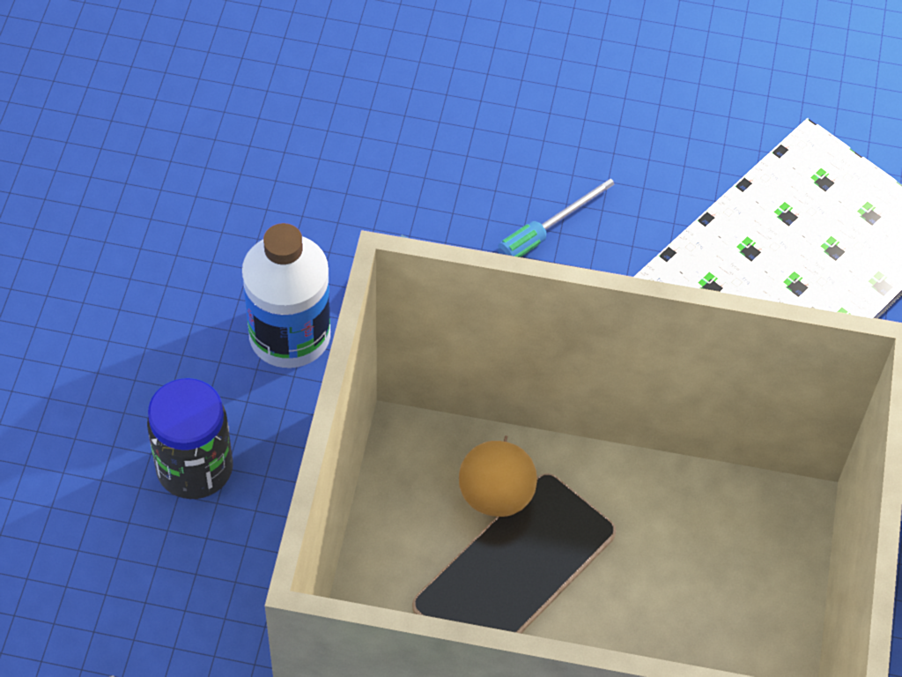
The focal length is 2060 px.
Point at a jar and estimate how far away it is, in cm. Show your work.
Location: (189, 438)
Opposite edges: (151, 445), (228, 432)
Span in the image = √((228 − 151)² + (445 − 432)²) = 78 px
Real span ≈ 5.9 cm
Depth = focal length × real span / span in the image = 2060 × 5.9 / 78 = 155.8 cm
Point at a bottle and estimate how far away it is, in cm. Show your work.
Location: (287, 298)
Opposite edges: (245, 297), (329, 293)
Span in the image = √((329 − 245)² + (297 − 293)²) = 84 px
Real span ≈ 6.5 cm
Depth = focal length × real span / span in the image = 2060 × 6.5 / 84 = 159.4 cm
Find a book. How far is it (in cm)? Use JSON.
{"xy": [798, 232], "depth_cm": 174.5}
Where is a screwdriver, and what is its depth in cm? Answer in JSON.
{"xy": [538, 230], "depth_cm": 173.4}
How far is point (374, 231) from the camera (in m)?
1.752
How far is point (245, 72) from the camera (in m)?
1.838
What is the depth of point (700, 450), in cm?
163.2
